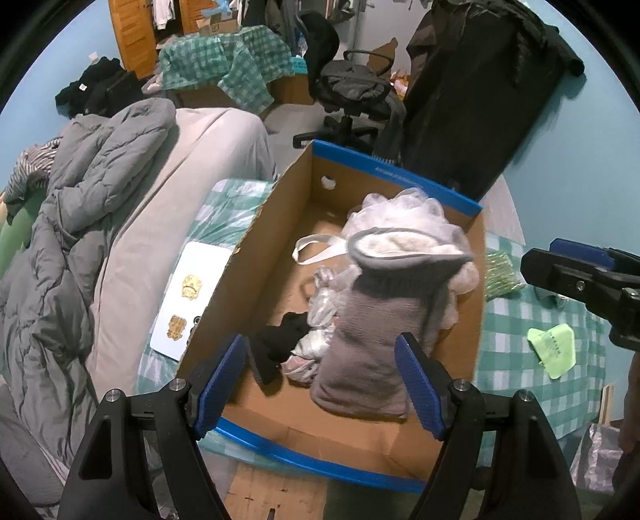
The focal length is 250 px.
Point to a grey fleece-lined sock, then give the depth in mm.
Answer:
(376, 320), 160 mm

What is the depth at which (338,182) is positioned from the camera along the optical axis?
0.311 metres

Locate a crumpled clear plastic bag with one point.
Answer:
(320,312)

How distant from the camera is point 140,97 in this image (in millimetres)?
1045

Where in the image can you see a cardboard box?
[280,248]

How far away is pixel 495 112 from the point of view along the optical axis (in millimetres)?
636

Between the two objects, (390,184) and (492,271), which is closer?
(390,184)

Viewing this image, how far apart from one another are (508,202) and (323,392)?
3.881 feet

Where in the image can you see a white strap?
(316, 248)

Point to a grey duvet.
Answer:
[80, 224]

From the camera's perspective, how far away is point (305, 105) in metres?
1.697

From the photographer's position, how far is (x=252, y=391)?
0.820 ft

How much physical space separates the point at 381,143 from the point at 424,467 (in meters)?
1.341

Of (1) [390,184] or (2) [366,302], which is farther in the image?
(1) [390,184]

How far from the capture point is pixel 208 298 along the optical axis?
0.289 meters

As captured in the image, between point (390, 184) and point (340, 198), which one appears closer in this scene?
point (390, 184)

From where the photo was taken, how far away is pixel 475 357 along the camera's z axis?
172 millimetres

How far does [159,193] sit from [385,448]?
889mm

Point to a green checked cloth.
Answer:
[532, 320]

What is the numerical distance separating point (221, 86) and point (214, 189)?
1.120m

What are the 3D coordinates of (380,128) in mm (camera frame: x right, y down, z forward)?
(431, -976, 1457)

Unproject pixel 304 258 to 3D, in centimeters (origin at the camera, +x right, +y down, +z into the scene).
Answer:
(-1.8, -1.5, 32.1)

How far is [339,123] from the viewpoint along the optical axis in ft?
4.289
